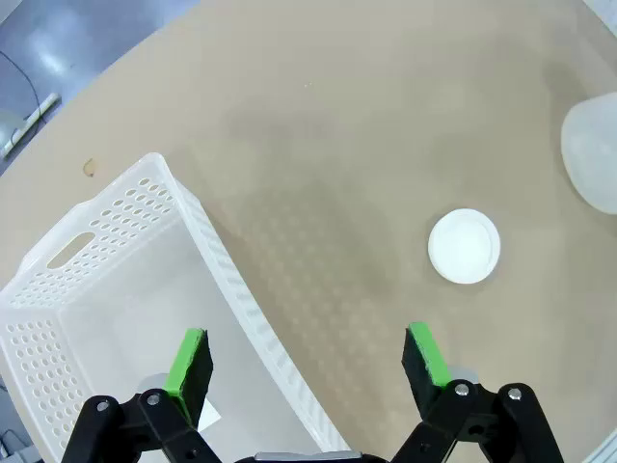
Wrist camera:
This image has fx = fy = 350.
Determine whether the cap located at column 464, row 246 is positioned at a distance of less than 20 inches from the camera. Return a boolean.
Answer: true
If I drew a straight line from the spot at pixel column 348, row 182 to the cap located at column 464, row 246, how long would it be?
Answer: Looks like 3.9 inches.
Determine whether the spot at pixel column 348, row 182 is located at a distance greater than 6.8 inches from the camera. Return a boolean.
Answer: true
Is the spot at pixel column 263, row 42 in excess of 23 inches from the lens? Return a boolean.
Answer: false
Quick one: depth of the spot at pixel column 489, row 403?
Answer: Estimated at 3.5 inches.
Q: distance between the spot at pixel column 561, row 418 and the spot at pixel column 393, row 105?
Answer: approx 12.0 inches
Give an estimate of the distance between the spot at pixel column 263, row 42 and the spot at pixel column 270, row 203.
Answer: About 6.1 inches, straight-line.
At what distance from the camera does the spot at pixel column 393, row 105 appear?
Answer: Somewhere near 10.3 inches.
